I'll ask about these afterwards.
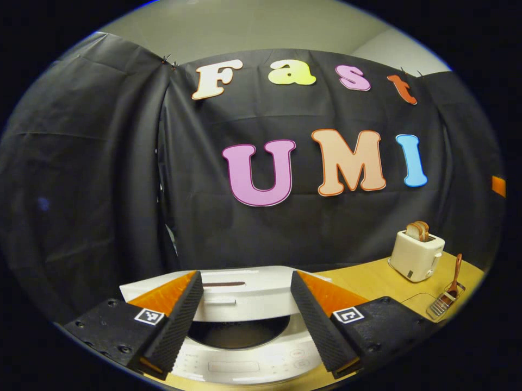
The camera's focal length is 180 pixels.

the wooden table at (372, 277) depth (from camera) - 0.47 meters
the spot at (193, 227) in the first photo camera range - 0.70 meters
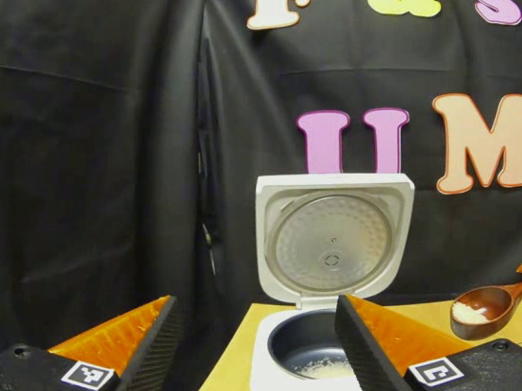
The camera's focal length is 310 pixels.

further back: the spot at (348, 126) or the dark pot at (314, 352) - The spot at (348, 126)
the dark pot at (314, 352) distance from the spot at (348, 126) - 0.68 meters
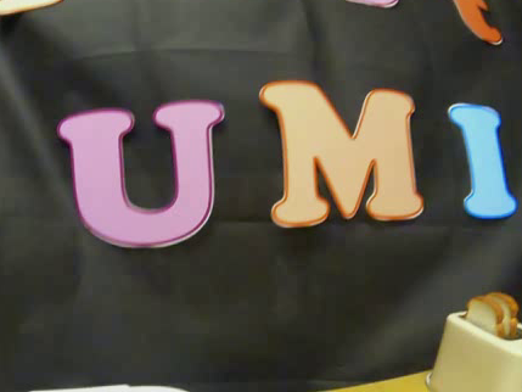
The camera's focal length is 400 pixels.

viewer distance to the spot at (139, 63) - 0.74 meters
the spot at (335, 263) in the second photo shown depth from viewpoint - 0.47 meters
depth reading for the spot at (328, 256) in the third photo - 0.77 meters
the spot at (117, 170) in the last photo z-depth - 0.71 meters
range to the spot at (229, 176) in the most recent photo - 0.75 meters
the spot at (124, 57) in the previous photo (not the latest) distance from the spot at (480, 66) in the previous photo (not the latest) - 1.01 meters
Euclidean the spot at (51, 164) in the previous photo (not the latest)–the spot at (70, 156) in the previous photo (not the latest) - 0.05 meters
